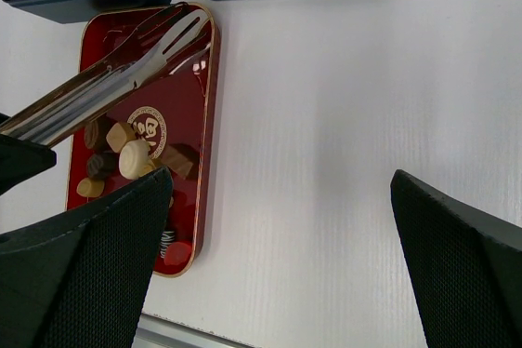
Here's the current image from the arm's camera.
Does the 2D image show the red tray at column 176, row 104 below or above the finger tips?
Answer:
above
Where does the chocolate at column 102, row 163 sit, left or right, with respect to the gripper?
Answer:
left
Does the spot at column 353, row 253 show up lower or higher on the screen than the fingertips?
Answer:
lower
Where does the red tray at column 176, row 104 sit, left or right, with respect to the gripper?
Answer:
left
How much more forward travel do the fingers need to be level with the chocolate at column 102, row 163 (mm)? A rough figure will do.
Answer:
123 millimetres
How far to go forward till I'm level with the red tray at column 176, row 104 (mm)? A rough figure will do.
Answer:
156 millimetres
